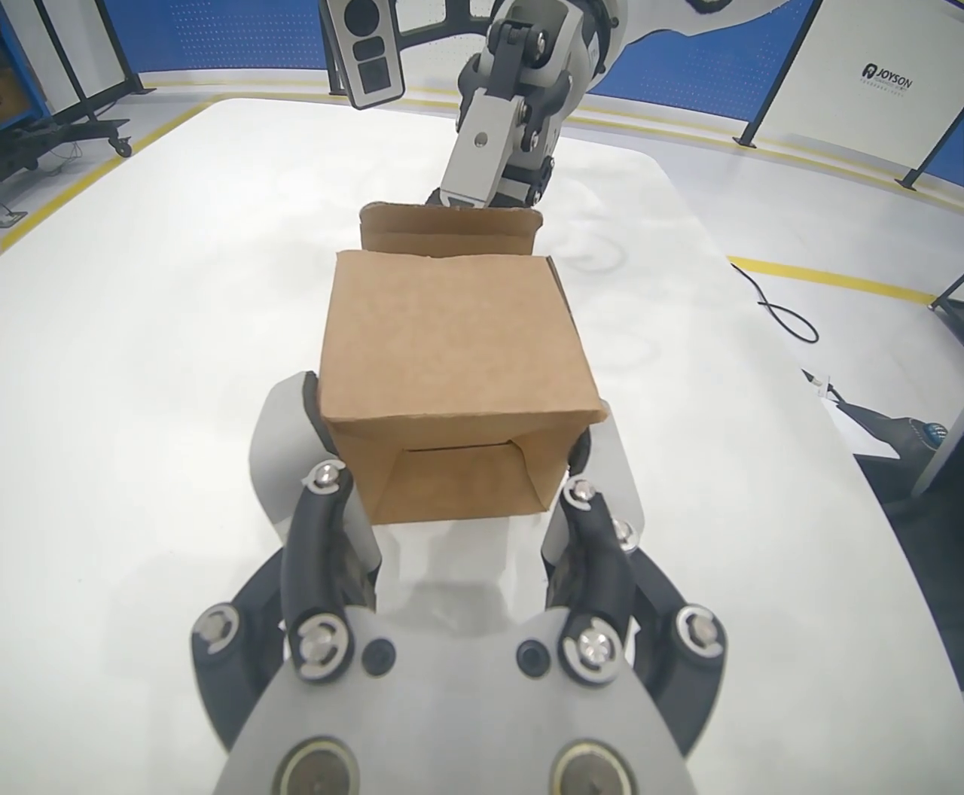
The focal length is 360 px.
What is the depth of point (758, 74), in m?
2.148
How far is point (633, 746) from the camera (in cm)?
4.7
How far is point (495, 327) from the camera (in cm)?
11.4
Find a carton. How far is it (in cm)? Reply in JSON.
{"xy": [453, 346], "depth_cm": 10.8}
